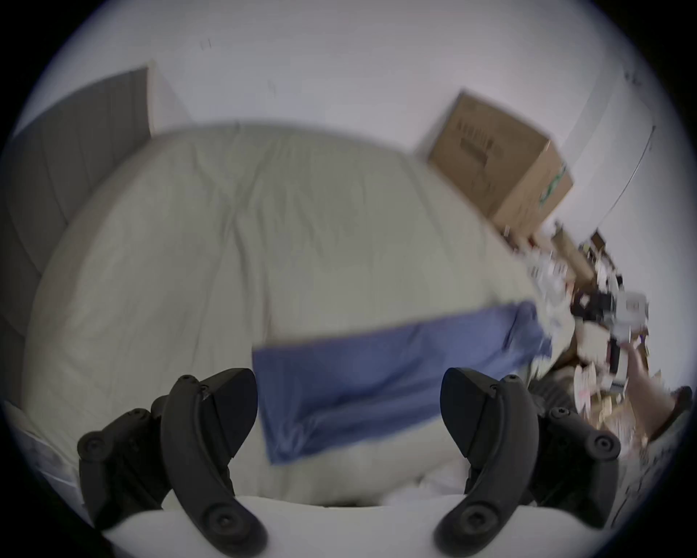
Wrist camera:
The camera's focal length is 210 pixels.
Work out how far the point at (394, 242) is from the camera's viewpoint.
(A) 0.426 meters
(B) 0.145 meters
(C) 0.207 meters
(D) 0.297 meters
(A) 0.426 meters
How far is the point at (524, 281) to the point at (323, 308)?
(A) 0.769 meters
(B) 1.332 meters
(A) 0.769 meters
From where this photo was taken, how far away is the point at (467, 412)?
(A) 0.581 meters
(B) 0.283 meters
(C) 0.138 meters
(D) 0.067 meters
(D) 0.067 meters
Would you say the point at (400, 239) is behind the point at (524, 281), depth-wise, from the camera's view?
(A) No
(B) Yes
(A) No
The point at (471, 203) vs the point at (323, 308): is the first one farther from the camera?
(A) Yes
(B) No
(A) Yes
